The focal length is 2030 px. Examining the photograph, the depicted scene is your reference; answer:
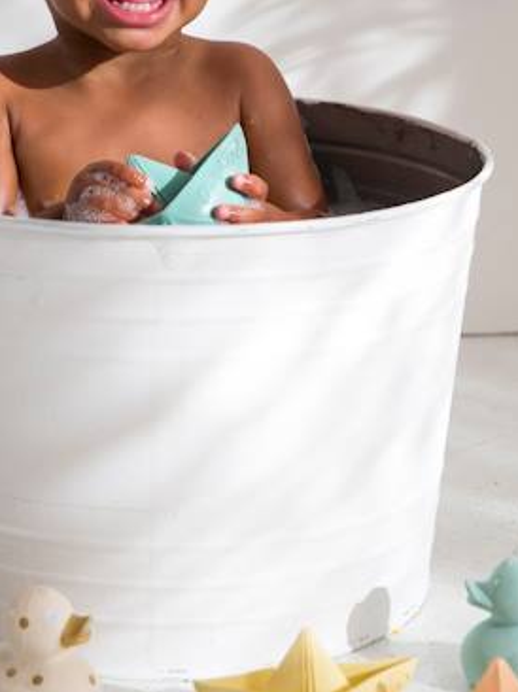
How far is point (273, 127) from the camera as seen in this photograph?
5.29 ft

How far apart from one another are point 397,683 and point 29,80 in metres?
0.57

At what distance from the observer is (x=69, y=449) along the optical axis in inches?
52.7

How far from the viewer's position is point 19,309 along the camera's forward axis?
4.31ft

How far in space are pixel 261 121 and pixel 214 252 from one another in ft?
1.15

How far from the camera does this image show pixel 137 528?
1.36 metres

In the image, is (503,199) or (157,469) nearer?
(157,469)

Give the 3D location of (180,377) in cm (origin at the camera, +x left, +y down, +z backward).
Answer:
(5, 2, -132)

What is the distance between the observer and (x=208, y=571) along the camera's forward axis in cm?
138

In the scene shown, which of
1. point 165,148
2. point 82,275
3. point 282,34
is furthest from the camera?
point 282,34

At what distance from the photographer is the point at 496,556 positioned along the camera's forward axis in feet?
5.35

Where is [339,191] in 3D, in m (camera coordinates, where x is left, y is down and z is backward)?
(-0.07, -0.13, -1.74)

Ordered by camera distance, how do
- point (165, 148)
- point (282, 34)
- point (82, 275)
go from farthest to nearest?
point (282, 34) → point (165, 148) → point (82, 275)

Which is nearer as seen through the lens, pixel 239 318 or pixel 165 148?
pixel 239 318

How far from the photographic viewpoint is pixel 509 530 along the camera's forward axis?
1682 millimetres

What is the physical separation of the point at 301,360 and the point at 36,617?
239 mm

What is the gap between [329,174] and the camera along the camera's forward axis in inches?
68.5

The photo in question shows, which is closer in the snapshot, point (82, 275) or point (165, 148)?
point (82, 275)

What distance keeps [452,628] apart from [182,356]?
0.33 m

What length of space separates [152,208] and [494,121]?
2.69 ft

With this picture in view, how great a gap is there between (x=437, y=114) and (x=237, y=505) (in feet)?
3.05

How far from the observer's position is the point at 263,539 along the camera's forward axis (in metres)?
1.38

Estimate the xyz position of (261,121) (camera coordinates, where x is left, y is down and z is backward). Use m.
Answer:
(0.00, -0.18, -1.61)
